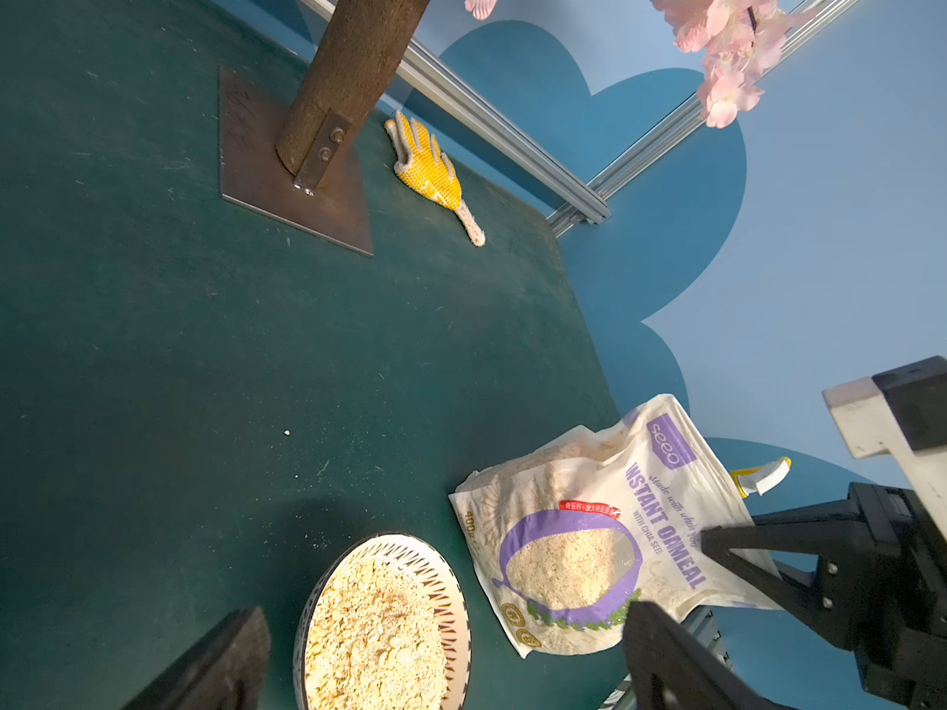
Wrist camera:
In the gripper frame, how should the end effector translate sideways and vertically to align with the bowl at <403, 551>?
left 27 millimetres, then down 115 millimetres
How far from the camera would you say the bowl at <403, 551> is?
~254 millimetres
